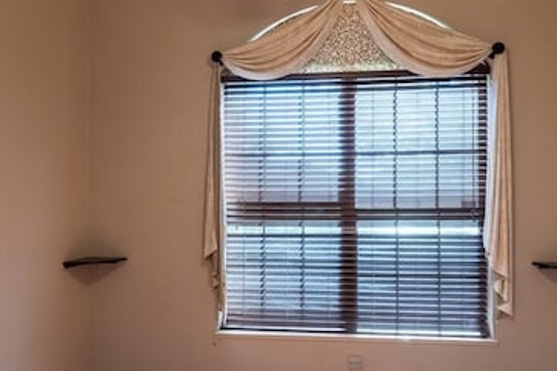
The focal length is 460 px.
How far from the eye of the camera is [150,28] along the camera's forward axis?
300cm

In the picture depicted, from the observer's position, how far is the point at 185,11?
2.98 meters

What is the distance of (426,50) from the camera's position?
2760 mm

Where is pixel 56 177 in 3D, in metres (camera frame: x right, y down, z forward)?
(-1.29, -0.04, 2.66)

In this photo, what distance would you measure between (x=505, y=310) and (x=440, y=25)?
173 centimetres

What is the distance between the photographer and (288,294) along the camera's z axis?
2.94 metres

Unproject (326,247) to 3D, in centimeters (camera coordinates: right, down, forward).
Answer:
(31, 39, 291)

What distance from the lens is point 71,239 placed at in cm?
280

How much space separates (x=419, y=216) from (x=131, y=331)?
6.50 ft

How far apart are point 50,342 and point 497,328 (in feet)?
8.61

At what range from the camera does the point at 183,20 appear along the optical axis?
9.77 feet

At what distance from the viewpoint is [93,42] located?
9.95 feet

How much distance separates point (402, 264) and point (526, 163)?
0.93 meters

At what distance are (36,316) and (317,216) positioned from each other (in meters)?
1.71

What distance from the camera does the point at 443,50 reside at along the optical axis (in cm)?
275

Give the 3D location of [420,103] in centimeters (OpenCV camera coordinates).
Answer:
(87, -50, 287)

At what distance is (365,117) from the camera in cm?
291

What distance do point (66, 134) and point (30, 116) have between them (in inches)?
13.7
